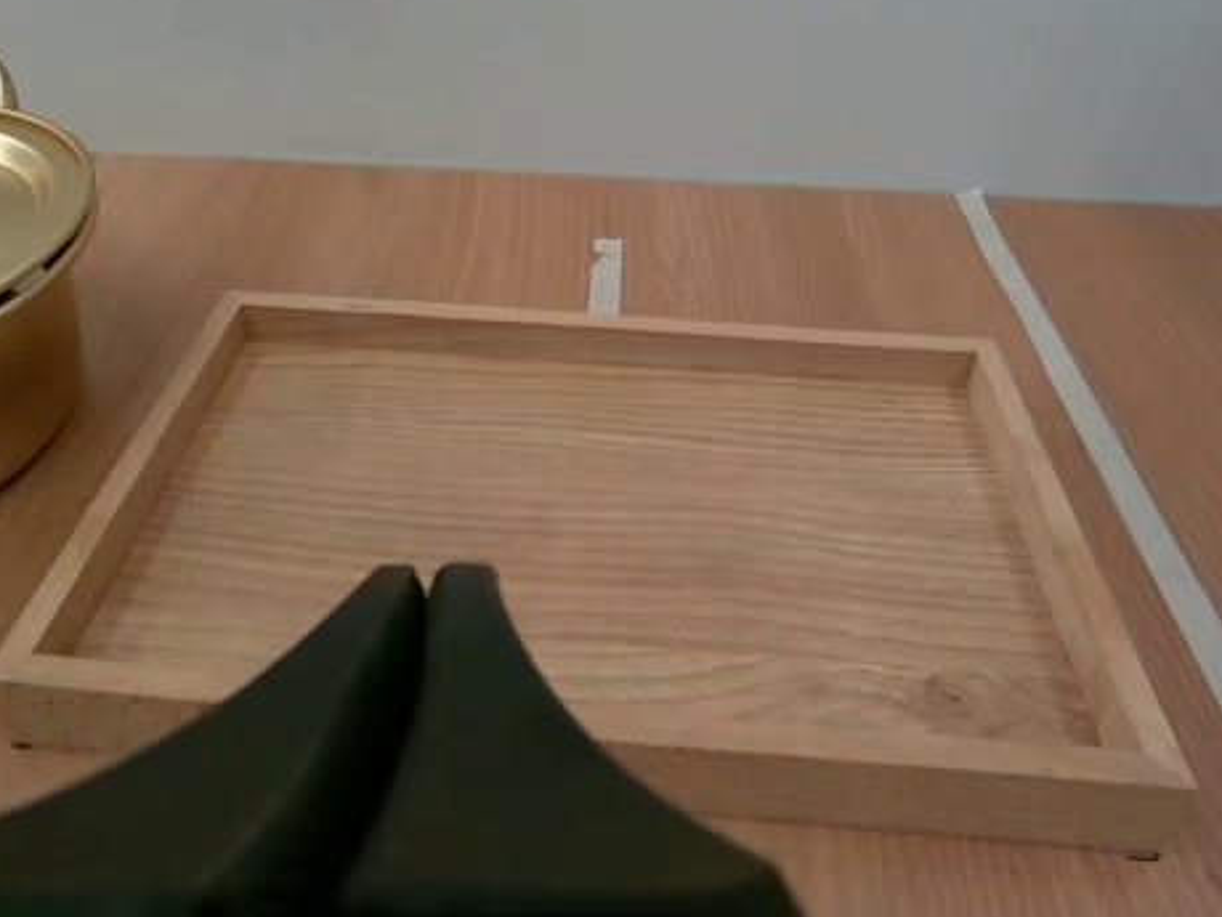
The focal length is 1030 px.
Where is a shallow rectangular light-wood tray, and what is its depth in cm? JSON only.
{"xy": [798, 572], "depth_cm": 27.4}
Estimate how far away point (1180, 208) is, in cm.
45.8
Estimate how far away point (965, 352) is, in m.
0.331
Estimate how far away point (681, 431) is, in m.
0.319
